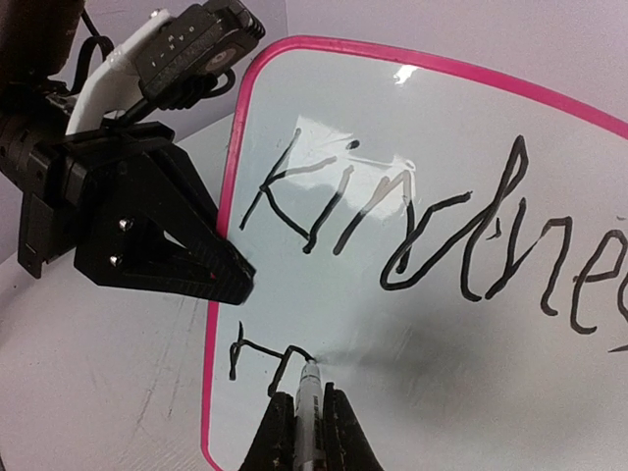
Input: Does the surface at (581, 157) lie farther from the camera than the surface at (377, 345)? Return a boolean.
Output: false
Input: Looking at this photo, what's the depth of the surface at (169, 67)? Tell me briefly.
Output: Somewhere near 4.4 in.
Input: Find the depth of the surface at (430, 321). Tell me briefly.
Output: Depth: 4.9 in.
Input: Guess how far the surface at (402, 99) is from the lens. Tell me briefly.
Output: The depth is 4.4 in.
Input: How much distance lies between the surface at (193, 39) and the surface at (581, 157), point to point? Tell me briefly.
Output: It's about 5.9 in.
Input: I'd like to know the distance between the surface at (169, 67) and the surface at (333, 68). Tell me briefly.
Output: About 2.5 in.
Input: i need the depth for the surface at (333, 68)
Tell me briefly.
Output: Depth: 4.7 in.
